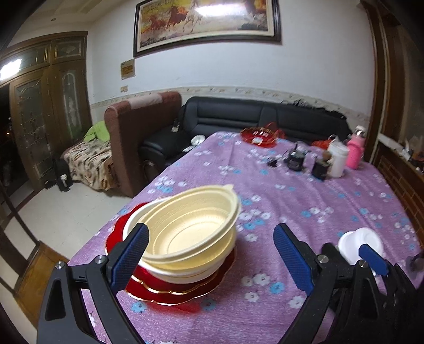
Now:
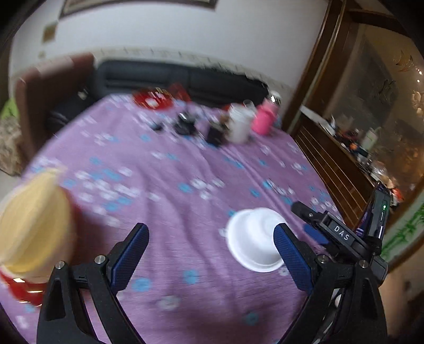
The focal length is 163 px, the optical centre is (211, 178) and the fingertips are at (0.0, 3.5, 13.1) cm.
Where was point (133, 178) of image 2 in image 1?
[264, 204]
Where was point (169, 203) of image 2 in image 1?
[296, 225]
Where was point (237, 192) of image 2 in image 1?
[342, 218]
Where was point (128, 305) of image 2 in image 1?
[263, 304]
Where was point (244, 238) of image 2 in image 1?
[353, 252]
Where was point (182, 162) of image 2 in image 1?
[301, 193]
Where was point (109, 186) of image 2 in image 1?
[245, 210]
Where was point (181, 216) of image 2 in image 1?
[306, 235]
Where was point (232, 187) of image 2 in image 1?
[339, 214]
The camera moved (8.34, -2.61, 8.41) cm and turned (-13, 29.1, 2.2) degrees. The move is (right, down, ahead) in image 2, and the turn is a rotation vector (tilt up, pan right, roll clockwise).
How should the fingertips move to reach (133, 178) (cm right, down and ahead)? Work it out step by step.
In image 1: (264, 204)
Lens distortion: too large to triangulate
Estimated depth ≈ 29.4 cm
Right of the camera ≈ -15.3 cm
Down from the camera ≈ 0.1 cm
From the fingertips = (right, down, depth) − fingertips = (-15.3, 0.1, 29.4) − (0.0, 3.5, 13.1) = (-15.3, -3.4, 16.3) cm
If I closed now, would that point be between the fingertips? no
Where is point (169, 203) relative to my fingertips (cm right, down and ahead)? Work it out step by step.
In image 1: (296, 225)
Lens distortion: too large to triangulate
Estimated depth ≈ 27.9 cm
Right of the camera ≈ -7.5 cm
Down from the camera ≈ 4.4 cm
From the fingertips = (right, down, depth) − fingertips = (-7.5, 4.4, 27.9) − (0.0, 3.5, 13.1) = (-7.5, 0.9, 14.8) cm
If I closed now, would that point be between the fingertips? no
